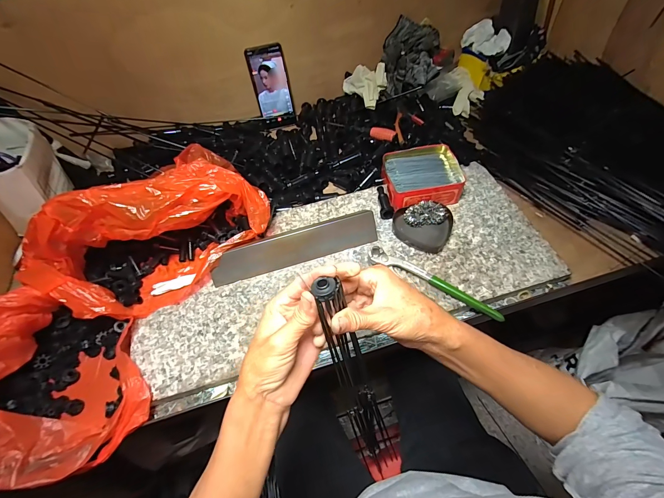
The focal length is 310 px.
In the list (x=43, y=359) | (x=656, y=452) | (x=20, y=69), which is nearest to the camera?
(x=656, y=452)

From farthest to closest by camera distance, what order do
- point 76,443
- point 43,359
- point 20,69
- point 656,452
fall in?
point 20,69 > point 43,359 > point 76,443 > point 656,452

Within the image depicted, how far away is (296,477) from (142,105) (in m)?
0.745

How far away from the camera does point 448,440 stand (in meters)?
0.515

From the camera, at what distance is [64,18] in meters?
0.524

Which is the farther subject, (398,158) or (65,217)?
(398,158)

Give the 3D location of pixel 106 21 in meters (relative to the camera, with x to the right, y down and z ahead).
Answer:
(-0.395, -0.398, 0.545)

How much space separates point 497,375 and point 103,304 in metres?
0.487

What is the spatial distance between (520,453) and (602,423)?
23.3 cm

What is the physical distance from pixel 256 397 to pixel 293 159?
0.473 m

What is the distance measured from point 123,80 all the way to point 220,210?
33.9 centimetres

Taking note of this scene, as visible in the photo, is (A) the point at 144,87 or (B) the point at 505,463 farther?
(A) the point at 144,87

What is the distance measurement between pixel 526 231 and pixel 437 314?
0.330 m

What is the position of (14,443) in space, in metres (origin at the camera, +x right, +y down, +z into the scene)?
(-0.354, 0.217, 0.344)

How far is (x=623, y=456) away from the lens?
0.833ft

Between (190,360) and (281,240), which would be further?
(281,240)

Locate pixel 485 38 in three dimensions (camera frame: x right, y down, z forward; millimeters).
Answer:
(330, -455, 679)

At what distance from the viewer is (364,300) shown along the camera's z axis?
30.4 centimetres

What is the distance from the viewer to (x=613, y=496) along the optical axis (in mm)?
236

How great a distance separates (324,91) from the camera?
0.747 m

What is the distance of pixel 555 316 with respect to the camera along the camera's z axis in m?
0.949

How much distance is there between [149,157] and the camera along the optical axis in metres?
0.696

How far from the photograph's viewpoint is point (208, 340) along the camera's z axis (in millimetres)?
439
